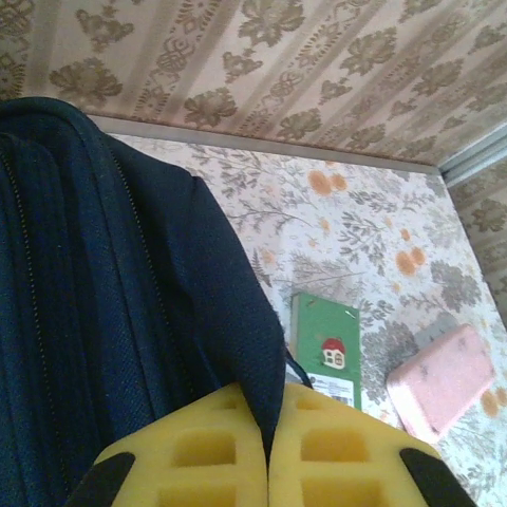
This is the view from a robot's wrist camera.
[request] Is the breadth of the pink case @ (442,380) smaller than 0.05 m?
[reply] No
[request] What's the z-distance of the green cover @ (324,326) from the camera (metres)? Reply in plain English.
[reply] 0.467 m.
[request] Let me know the depth of the pink case @ (442,380). Report lengths in metres. Reply in plain English.
[reply] Roughly 0.519 m.
